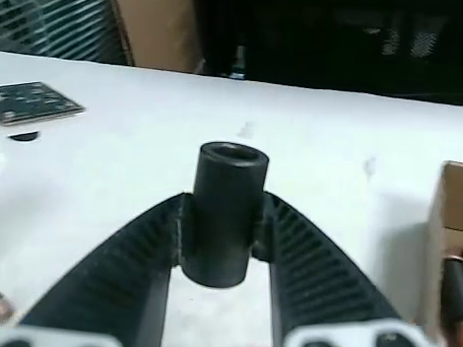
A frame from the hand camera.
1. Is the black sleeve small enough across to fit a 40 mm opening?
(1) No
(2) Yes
2
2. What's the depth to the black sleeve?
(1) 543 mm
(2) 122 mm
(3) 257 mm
2
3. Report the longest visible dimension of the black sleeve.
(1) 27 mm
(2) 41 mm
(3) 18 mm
2
